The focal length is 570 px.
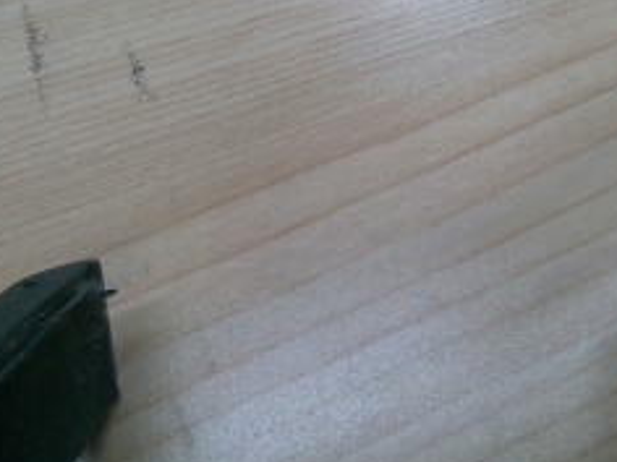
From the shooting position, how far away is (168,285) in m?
0.104

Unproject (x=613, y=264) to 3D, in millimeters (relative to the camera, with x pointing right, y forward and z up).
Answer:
(56, 102, -6)

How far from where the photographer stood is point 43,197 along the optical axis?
11.4cm

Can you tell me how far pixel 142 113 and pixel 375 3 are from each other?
6.1 centimetres

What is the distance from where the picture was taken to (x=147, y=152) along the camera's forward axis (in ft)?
0.389

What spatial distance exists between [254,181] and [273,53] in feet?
0.114

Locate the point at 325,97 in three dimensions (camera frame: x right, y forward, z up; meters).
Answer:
(0.004, 0.124, 0.029)

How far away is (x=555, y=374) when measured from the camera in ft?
0.306

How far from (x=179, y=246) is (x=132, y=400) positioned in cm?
2.9

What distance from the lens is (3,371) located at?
62 millimetres

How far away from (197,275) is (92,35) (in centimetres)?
6.9

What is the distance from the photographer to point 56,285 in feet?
0.248

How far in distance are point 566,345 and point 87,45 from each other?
0.120 meters

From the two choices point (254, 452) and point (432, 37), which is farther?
point (432, 37)

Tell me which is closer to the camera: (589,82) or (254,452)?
(254,452)

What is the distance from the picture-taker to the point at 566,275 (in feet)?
0.334

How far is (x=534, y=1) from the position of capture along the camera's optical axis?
0.446 feet

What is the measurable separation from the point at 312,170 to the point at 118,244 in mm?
40

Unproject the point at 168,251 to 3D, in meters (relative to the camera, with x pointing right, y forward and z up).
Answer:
(-0.026, 0.107, -0.004)

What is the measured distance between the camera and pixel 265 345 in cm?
9.8
